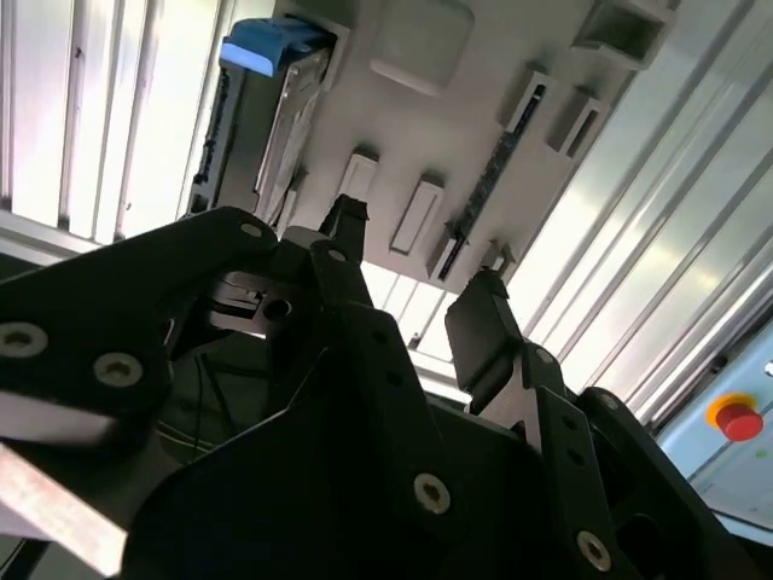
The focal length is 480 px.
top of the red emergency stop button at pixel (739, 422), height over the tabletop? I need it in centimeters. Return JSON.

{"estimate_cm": 5.5}

